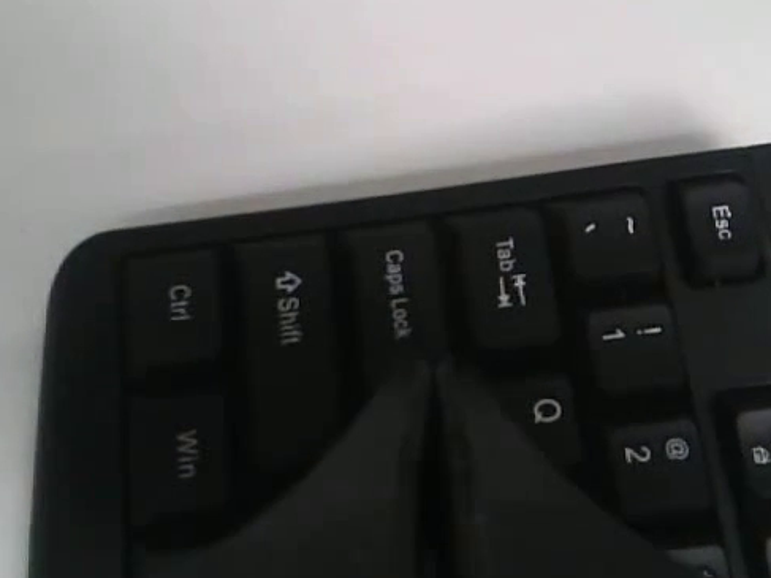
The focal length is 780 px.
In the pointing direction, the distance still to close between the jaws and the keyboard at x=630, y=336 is 19 mm.
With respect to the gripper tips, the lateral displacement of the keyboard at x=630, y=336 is 34 mm to the right.
